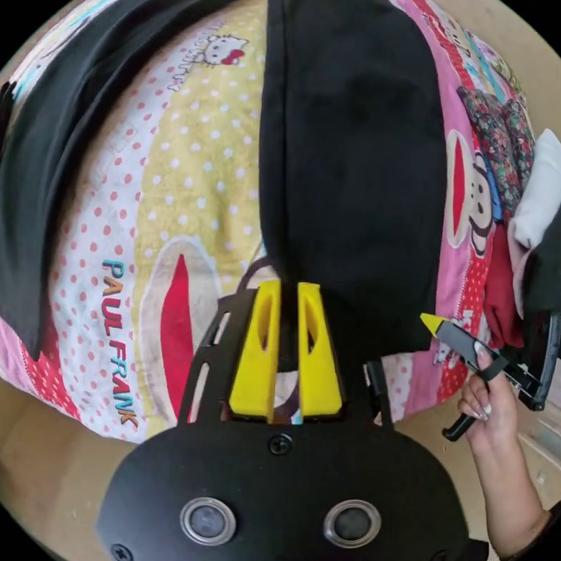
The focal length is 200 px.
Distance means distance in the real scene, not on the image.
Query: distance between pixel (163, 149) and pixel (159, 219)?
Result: 8.0 centimeters.
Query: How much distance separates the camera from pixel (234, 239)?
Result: 20.8 centimeters.
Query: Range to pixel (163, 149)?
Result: 17.2 centimeters.
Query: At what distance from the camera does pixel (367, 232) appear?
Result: 22.8 centimeters.
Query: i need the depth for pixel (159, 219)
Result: 18.6 centimeters.
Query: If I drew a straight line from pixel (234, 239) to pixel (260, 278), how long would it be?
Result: 5.1 centimeters.
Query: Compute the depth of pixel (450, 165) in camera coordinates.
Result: 24.8 centimeters.
